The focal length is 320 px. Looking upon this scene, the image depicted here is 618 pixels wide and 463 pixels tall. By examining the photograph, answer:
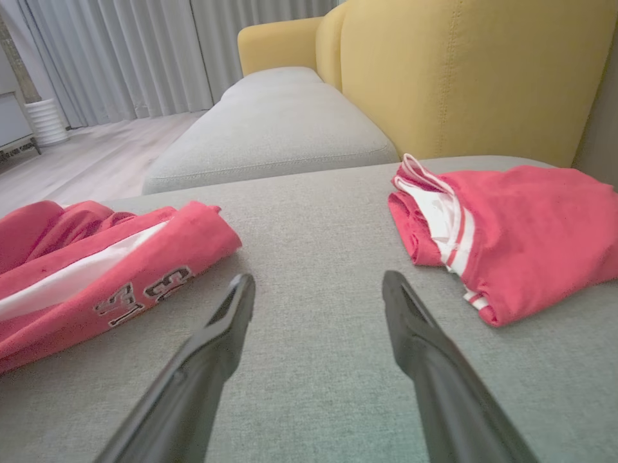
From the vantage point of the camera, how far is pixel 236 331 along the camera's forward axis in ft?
0.284

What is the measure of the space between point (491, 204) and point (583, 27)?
1.576 ft

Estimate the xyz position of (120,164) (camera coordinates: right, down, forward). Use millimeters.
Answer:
(-1193, -424, 2055)

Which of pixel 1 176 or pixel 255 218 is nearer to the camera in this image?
pixel 255 218

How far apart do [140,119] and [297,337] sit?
3958 millimetres

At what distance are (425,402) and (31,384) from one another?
0.234 m

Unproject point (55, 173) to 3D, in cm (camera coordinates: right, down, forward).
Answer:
(-164.0, -37.2, 207.0)

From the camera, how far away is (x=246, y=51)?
2.665 m

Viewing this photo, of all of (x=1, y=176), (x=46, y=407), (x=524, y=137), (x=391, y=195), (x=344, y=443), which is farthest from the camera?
(x=1, y=176)

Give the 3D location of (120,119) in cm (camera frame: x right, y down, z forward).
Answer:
(-208.3, -123.6, 360.1)

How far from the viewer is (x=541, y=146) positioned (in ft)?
1.929

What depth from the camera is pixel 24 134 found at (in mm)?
2540

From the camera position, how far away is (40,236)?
0.835 ft

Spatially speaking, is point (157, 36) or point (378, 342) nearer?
point (378, 342)

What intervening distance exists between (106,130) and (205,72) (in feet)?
3.827

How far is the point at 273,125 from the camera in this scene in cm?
77.7

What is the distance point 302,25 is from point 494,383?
295.8 cm

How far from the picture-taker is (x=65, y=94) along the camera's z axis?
3405 millimetres

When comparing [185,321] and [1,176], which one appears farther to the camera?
[1,176]

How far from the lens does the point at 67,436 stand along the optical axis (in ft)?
0.515

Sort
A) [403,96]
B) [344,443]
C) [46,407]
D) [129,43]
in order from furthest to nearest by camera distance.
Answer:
[129,43] → [403,96] → [46,407] → [344,443]

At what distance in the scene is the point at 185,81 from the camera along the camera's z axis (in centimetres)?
350.0

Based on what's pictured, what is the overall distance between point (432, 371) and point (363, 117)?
84.7cm
